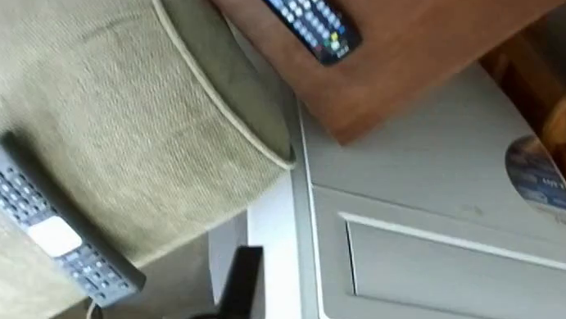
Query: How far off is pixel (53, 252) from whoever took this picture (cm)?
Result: The depth is 53.4 cm.
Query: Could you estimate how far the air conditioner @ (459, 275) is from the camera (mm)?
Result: That's 637 mm.
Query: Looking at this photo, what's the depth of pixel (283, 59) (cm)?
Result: Somewhere near 64.2 cm.
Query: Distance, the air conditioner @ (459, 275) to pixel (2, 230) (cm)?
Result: Around 45.3 cm, point to point.
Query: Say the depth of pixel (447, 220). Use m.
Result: Its depth is about 0.693 m.
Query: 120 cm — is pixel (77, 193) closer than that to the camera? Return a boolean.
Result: true
